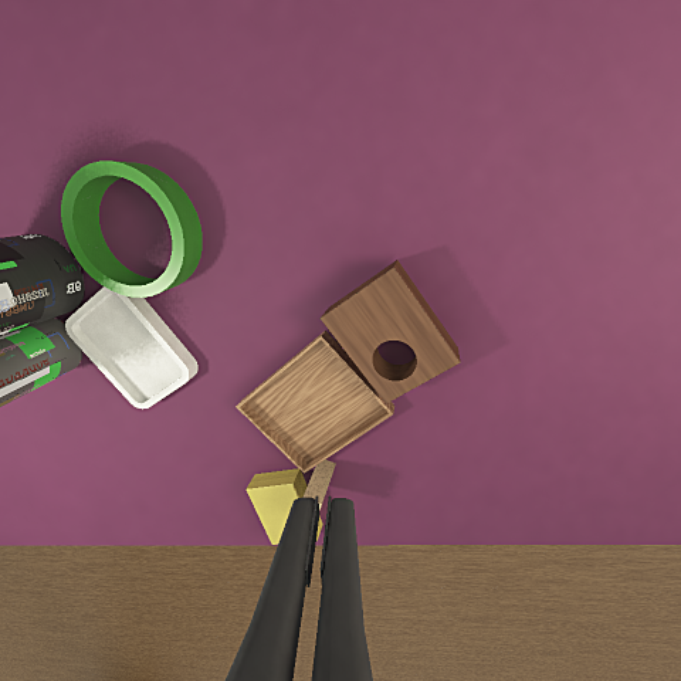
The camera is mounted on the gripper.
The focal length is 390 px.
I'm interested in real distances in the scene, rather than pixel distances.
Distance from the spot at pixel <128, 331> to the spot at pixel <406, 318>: 9.3 inches
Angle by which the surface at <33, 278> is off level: 90 degrees
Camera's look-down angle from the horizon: 65 degrees
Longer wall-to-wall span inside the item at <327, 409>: 3.9 inches
